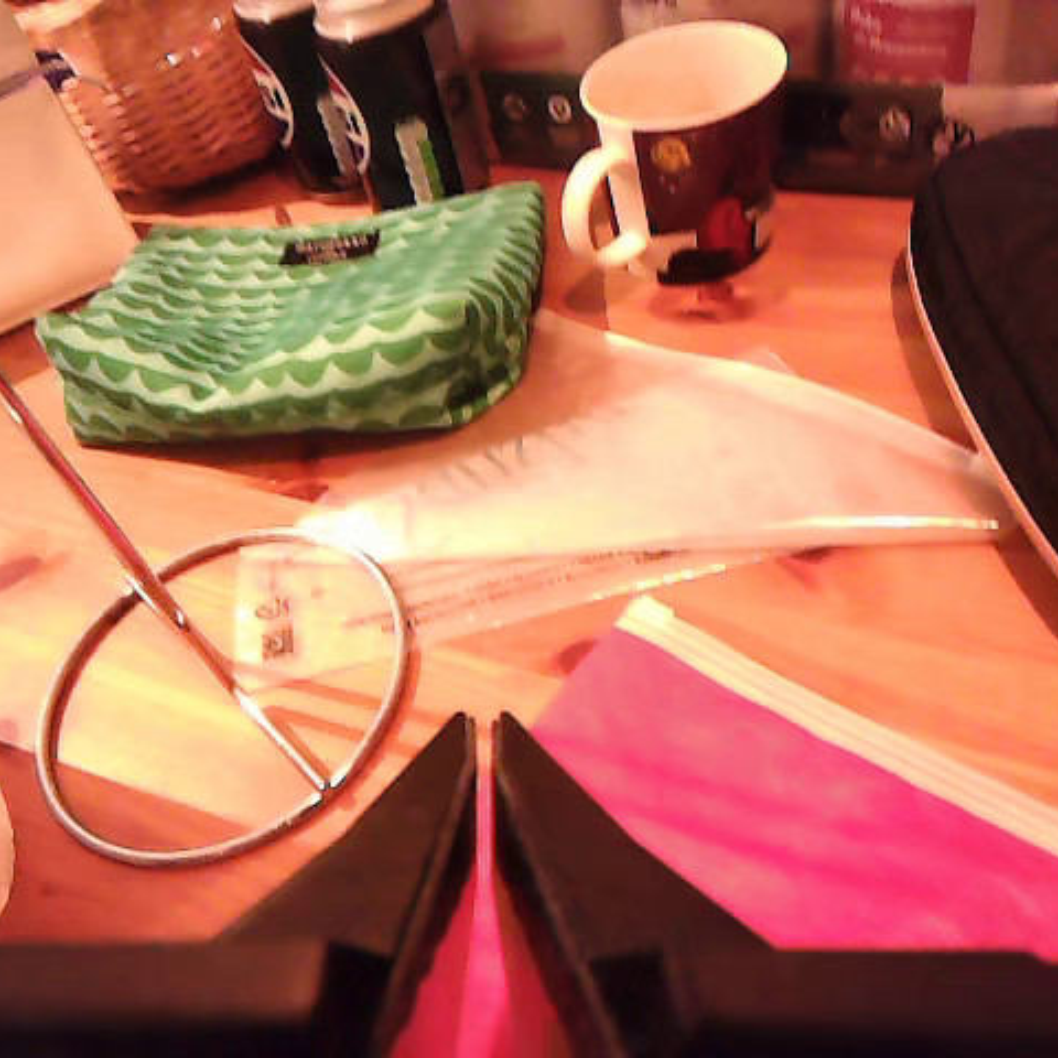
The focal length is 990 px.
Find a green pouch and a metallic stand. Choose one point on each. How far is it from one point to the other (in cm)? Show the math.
Green pouch: pixel (386, 320), depth ≈ 38.7 cm
Metallic stand: pixel (146, 585), depth ≈ 31.9 cm
Offset across the image ≈ 12.2 cm
Depth offset = 38.7 - 31.9 = 6.8 cm
Total distance = sqrt(offset across the image^2 + depth offset^2) = sqrt(12.2^2 + 6.8^2) = 14.0 cm
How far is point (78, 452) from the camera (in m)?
0.47
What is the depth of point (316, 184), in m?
0.56
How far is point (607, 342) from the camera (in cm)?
42.9
